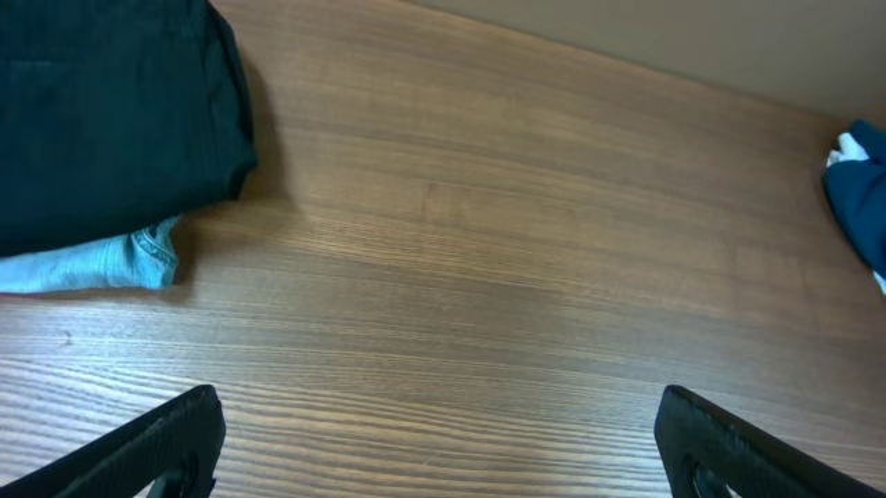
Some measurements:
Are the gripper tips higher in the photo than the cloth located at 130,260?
No
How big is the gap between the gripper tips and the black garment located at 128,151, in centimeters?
About 33.8 cm
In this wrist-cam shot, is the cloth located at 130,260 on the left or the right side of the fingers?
Left
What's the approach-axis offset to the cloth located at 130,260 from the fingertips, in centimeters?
About 21.6 cm
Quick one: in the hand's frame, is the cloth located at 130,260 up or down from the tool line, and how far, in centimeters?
7.8 cm down
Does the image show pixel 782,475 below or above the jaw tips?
Below
